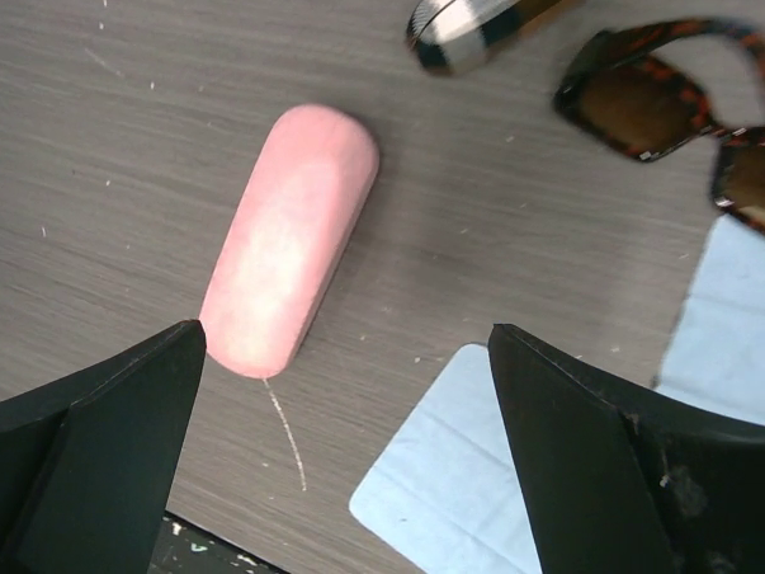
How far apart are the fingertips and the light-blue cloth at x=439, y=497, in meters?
0.193 m.
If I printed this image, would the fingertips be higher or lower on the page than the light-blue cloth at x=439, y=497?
Higher.
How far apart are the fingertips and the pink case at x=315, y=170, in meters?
0.131 m.
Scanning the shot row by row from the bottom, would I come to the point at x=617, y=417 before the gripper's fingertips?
Yes.
